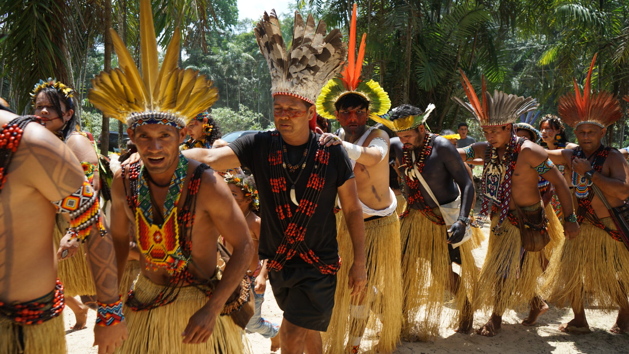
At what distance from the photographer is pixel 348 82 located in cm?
405

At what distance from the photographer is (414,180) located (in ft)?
15.7

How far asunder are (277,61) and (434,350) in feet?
9.67

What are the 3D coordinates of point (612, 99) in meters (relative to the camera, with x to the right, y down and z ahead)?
(3.22, -0.84, 5.23)

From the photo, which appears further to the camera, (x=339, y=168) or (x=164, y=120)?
(x=339, y=168)

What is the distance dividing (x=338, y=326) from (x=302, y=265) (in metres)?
1.23

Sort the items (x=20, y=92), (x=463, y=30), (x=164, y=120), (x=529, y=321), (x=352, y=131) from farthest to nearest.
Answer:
(x=463, y=30) → (x=20, y=92) → (x=529, y=321) → (x=352, y=131) → (x=164, y=120)

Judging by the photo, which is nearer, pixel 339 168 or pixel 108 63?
pixel 339 168

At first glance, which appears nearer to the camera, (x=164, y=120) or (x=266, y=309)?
(x=164, y=120)

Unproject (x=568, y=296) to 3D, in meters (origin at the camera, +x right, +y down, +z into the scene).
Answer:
(2.62, 1.23, 4.99)

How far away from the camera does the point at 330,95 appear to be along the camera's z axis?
4152 millimetres

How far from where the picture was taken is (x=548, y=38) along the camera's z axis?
16.7 metres

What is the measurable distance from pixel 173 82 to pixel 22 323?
1212 millimetres

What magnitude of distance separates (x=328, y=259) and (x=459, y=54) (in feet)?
39.5

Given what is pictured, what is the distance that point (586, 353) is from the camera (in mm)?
4379

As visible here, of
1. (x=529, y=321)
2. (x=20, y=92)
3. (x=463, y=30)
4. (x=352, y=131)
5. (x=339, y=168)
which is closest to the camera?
(x=339, y=168)

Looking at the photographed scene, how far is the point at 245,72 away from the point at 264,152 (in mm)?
45096

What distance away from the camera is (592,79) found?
14320mm

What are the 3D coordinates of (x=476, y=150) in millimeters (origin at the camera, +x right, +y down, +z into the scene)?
(1816, -298, 5426)

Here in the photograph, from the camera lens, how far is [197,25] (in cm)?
836

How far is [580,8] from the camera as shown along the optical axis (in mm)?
13836

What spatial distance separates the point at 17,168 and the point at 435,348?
3.73m

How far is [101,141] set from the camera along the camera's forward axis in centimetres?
770
